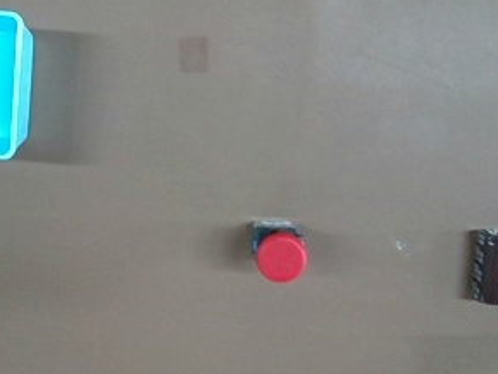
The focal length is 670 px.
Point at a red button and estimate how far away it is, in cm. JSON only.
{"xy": [281, 254], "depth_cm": 50.6}
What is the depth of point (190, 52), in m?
0.56
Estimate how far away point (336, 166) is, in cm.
57.6
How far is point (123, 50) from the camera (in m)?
0.56
